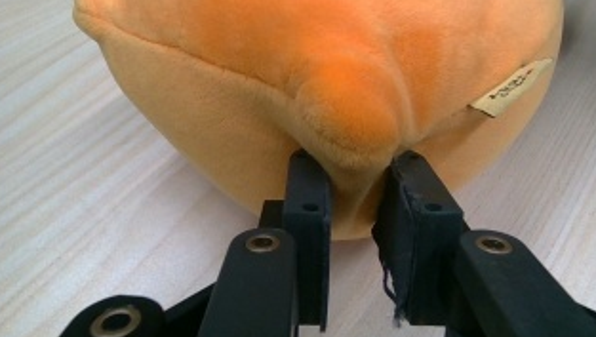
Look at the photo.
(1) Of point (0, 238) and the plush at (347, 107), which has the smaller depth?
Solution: I'd say the plush at (347, 107).
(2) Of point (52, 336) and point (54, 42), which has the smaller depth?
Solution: I'd say point (52, 336).
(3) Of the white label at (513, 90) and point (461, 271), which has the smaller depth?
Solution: I'd say point (461, 271).
